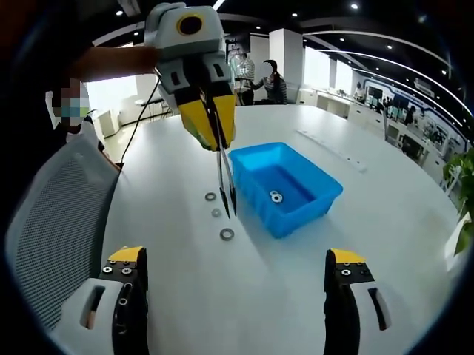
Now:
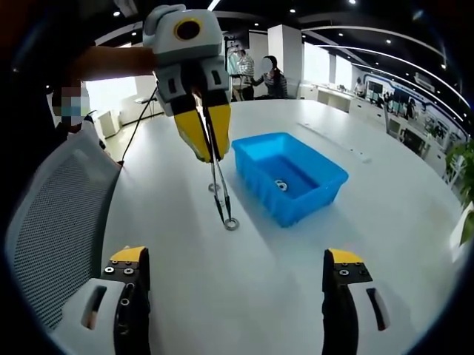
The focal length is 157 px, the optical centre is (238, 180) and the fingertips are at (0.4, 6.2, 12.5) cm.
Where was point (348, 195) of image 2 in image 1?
[343, 206]
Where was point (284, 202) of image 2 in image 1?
[278, 215]
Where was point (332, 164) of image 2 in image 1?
[327, 176]
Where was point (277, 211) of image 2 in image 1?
[271, 223]
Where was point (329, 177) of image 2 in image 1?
[323, 189]
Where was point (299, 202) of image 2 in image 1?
[293, 215]
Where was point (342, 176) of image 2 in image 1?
[336, 189]
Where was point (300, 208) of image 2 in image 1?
[294, 221]
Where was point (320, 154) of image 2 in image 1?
[316, 166]
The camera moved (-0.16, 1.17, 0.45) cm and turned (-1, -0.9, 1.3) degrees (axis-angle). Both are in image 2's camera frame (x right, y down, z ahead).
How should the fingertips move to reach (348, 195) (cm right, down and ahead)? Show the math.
In image 1: (343, 206)
Lens distortion: too large to triangulate
Estimated depth ≈ 22.4 cm
Right of the camera ≈ 19.3 cm
Down from the camera ≈ 2.6 cm
From the fingertips = (right, down, depth) − fingertips = (19.3, 2.6, 22.4) − (0.4, 6.2, 12.5) = (18.9, -3.6, 9.9) cm
If I closed now, would that point be between the fingertips? no
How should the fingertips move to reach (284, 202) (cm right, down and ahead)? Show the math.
In image 1: (278, 215)
Lens distortion: small
With the camera's turn undone = (278, 215) rotated by (1, 0.9, -1.3) degrees = (281, 211)
Disparity in y = 211 − 202 = 9 px, too small to triangulate
Estimated depth ≈ 16.2 cm
Right of the camera ≈ 5.0 cm
Down from the camera ≈ 2.3 cm
From the fingertips = (right, down, depth) − fingertips = (5.0, 2.3, 16.2) − (0.4, 6.2, 12.5) = (4.6, -3.9, 3.7) cm
If I closed now, would that point be between the fingertips? no
